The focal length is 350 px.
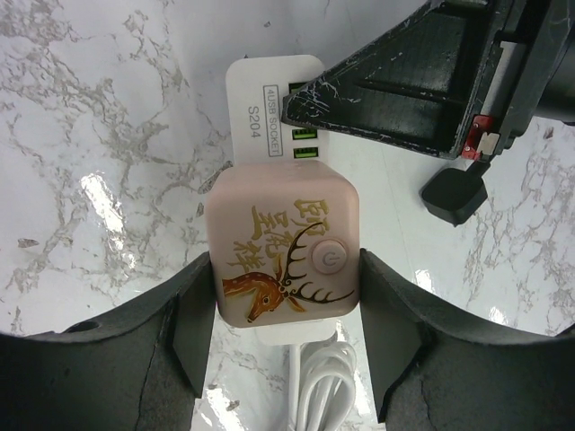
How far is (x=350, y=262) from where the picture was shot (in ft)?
0.436

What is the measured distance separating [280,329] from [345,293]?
0.083m

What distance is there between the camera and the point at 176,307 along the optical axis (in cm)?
9.0

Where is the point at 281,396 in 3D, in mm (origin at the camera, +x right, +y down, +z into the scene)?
(-9, 139, 271)

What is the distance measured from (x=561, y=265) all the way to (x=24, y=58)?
1.500 ft

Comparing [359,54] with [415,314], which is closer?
[415,314]

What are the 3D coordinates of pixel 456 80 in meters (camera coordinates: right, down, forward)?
(0.069, -0.058, 0.148)

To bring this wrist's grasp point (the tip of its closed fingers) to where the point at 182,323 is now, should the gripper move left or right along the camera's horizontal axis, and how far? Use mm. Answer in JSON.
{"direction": "left", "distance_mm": 27}

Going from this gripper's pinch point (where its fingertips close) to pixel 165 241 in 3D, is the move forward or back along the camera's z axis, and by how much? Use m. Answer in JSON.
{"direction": "forward", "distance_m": 0.062}

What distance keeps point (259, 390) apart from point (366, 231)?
0.469ft

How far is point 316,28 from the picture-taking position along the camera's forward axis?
8.26 inches

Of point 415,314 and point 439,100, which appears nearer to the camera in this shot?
point 415,314

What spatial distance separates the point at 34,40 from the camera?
166 millimetres

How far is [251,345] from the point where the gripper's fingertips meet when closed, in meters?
0.127

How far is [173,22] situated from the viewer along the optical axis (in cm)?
18.4

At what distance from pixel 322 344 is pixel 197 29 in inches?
8.61

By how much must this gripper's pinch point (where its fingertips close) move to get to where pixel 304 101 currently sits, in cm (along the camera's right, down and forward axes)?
(0.7, -7.3, 1.7)

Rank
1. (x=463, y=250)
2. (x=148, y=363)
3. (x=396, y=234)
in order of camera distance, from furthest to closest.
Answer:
(x=463, y=250) → (x=396, y=234) → (x=148, y=363)

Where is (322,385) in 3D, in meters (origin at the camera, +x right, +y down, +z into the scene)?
(0.021, 0.124, 0.256)

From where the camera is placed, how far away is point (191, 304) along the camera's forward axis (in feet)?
0.335

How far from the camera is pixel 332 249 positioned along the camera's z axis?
5.07 inches

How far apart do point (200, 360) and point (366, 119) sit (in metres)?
0.122

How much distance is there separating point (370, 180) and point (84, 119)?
0.585 ft

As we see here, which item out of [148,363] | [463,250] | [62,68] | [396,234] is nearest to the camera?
[148,363]

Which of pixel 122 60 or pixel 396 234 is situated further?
pixel 396 234

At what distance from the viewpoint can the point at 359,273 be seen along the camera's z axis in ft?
0.449

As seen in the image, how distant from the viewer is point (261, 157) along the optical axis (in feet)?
0.583
